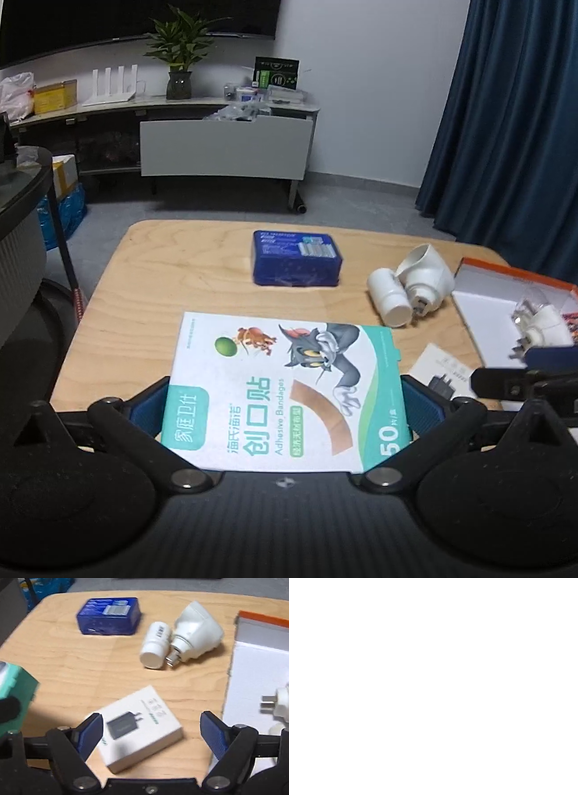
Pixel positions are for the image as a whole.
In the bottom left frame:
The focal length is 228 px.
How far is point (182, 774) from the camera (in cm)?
17.8
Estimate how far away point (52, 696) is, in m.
0.25
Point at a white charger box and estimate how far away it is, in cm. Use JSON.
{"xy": [140, 728], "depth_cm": 19.1}
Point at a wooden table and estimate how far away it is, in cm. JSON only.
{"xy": [77, 658], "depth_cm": 29.5}
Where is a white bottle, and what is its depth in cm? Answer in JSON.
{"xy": [155, 645], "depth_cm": 25.6}
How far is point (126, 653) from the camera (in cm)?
29.2
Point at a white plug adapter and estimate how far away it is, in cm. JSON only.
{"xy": [195, 633], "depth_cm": 24.8}
